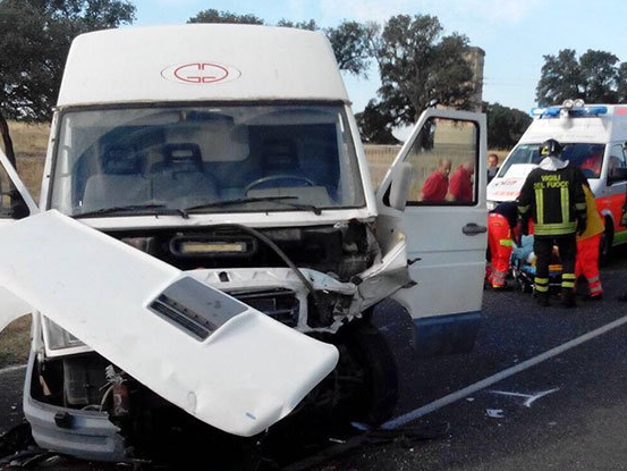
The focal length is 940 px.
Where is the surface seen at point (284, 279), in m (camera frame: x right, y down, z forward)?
(-0.15, 0.23, 4.96)

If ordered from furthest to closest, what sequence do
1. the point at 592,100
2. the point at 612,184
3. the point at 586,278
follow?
the point at 592,100 → the point at 612,184 → the point at 586,278

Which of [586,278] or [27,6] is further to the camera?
[27,6]

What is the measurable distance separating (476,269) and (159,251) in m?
2.32

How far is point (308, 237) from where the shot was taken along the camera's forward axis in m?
5.52

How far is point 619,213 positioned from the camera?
13.9m

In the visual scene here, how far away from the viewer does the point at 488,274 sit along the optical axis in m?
12.0

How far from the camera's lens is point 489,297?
11.2m

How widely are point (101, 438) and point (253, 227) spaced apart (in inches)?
55.4

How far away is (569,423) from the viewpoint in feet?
19.9

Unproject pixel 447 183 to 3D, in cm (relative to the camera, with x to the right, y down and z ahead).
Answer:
(94, -37, 658)

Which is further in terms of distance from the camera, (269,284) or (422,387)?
(422,387)

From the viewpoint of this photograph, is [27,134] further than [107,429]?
Yes

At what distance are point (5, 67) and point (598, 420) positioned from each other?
21.7m

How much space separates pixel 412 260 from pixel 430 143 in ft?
3.14

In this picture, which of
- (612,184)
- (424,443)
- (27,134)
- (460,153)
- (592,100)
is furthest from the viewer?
(592,100)

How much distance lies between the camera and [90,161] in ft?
19.2

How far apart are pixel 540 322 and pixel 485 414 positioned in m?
3.53

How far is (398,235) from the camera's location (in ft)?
19.0

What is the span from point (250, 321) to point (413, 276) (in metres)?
1.88

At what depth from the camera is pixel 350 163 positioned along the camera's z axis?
19.9 feet

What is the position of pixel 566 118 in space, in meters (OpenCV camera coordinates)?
(4.02, -1.86, 14.75)

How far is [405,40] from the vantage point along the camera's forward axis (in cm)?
5408
